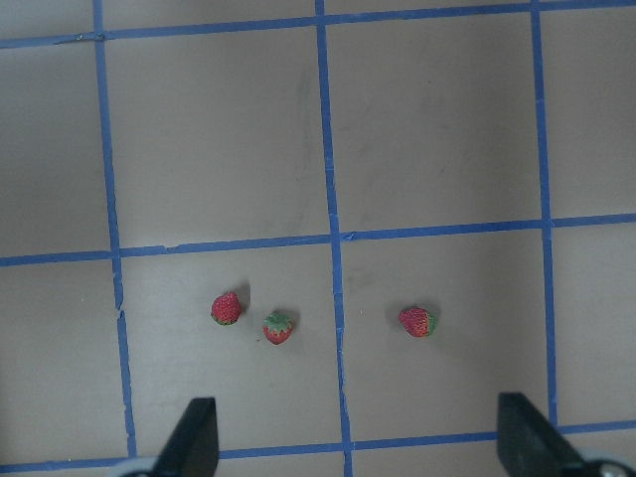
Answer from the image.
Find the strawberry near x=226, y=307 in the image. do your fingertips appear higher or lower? lower
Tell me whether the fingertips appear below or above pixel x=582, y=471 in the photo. above
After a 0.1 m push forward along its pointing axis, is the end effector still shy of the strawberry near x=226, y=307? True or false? true
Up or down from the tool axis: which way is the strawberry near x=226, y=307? down
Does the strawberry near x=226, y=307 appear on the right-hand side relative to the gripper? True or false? false
